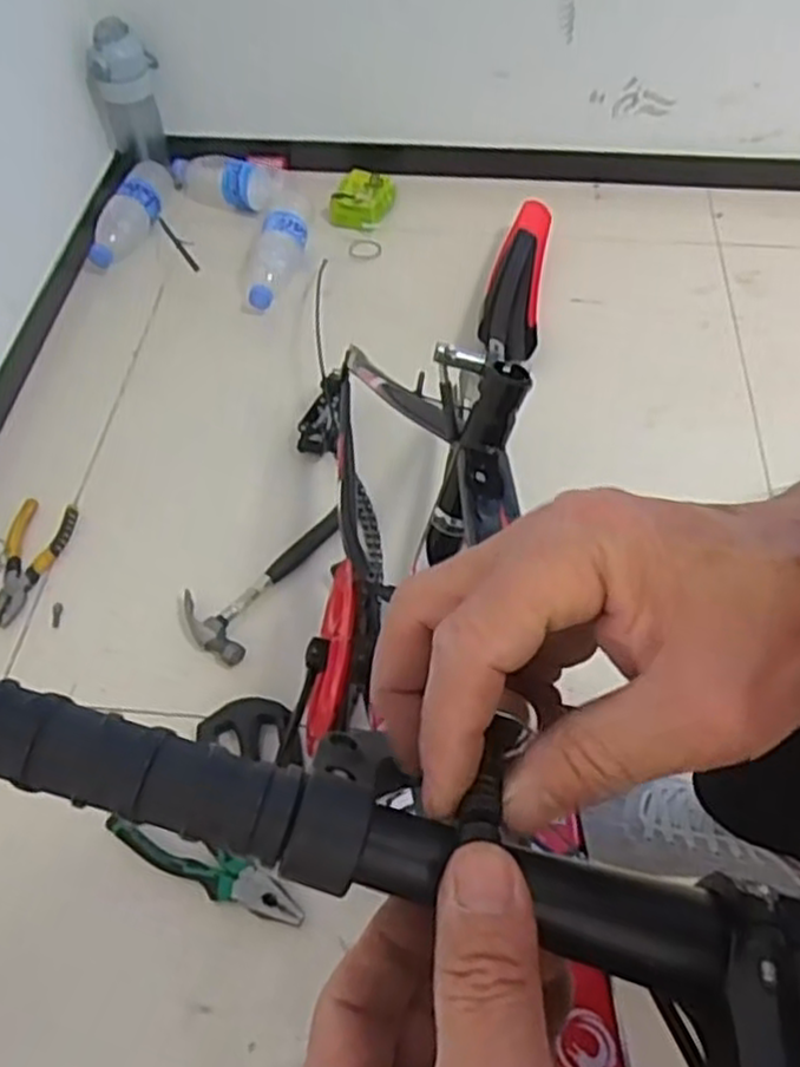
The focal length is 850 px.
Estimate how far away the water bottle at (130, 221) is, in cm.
118.4
